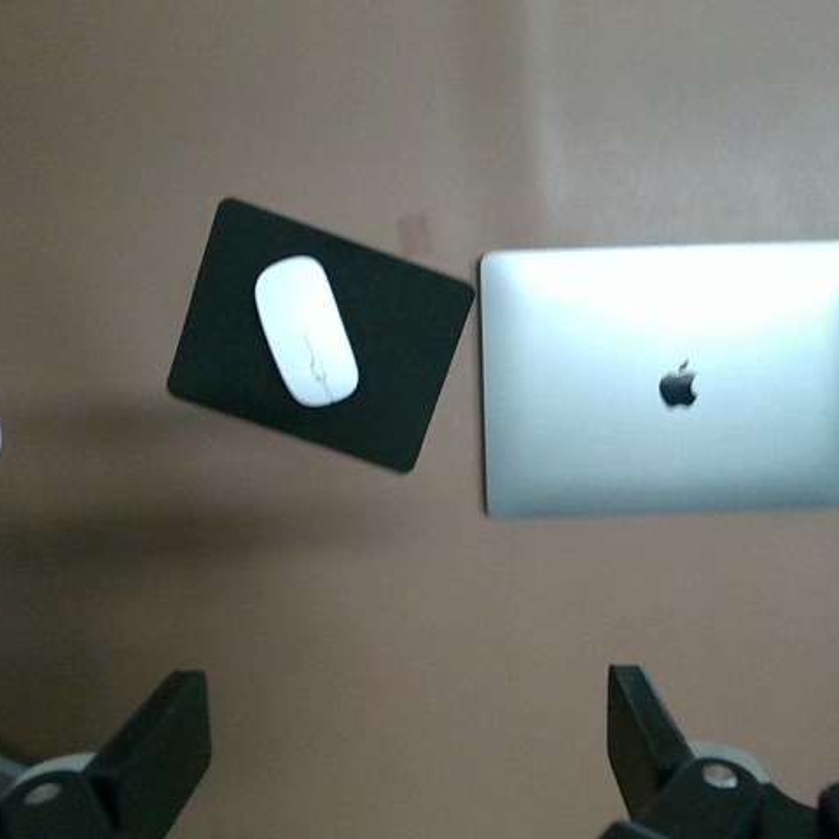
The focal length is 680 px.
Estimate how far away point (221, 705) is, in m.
0.589
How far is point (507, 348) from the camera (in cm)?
52.4
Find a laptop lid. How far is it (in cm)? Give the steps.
Location: (672, 376)
Edge pixels: (675, 247), (684, 511)
Size in the image = √((684 − 675)² + (511 − 247)²) = 264 px
Actual size ≈ 20.9 cm
Depth = focal length × actual size ÷ size in the image = 680 × 20.9 ÷ 264 = 53.8 cm
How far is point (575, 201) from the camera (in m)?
0.512
